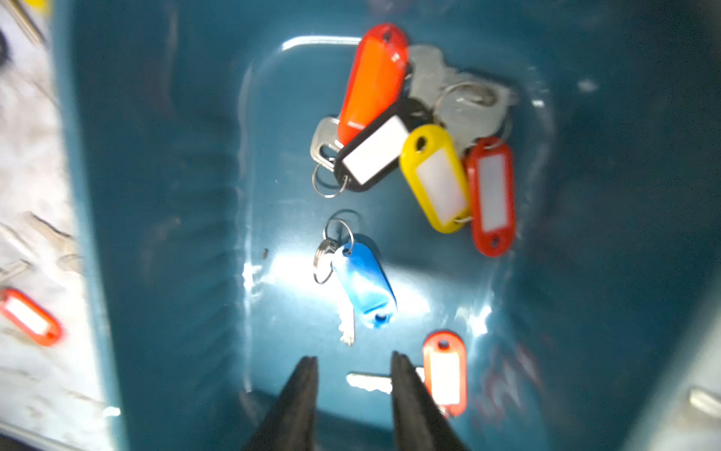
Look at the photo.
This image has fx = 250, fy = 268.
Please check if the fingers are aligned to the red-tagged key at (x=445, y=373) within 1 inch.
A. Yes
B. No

B

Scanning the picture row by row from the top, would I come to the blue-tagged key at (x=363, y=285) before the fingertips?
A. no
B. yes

B

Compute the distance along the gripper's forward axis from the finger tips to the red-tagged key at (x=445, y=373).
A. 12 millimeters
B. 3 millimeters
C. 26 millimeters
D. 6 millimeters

C

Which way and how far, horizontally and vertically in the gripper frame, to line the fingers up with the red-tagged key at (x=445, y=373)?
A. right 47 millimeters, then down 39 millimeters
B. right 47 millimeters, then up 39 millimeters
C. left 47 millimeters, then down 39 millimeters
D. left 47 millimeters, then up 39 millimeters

A

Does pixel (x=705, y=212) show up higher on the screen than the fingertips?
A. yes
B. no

A

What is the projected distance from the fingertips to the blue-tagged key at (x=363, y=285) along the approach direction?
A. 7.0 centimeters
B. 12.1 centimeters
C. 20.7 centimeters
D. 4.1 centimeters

D

